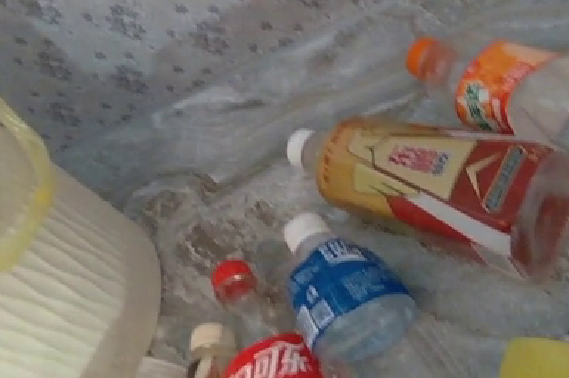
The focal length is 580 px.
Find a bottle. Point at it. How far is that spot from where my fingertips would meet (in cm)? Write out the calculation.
Where the fingertips would meet: at (215, 372), depth ≈ 9.3 cm
Bottle: at (494, 197), depth ≈ 29.0 cm
Forward = object depth - fingertip depth = 29.0 - 9.3 = 19.7 cm
Right of the fingertips ≈ 14.3 cm
Down from the fingertips ≈ -1.4 cm
Total distance = √(forward² + right² + down²) = √(19.7² + 14.3² + (-1.4)²) = 24.4 cm
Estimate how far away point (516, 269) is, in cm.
30.0
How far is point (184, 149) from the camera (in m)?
0.587
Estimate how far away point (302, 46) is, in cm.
55.1
